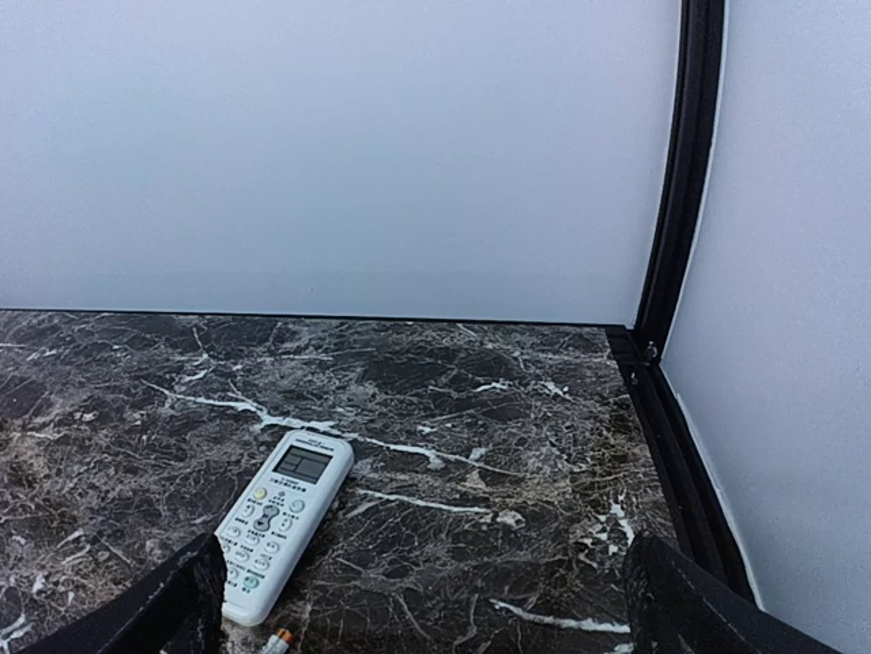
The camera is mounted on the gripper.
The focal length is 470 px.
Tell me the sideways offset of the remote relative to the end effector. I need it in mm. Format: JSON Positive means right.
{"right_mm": -86}
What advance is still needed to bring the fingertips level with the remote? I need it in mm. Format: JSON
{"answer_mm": 92}
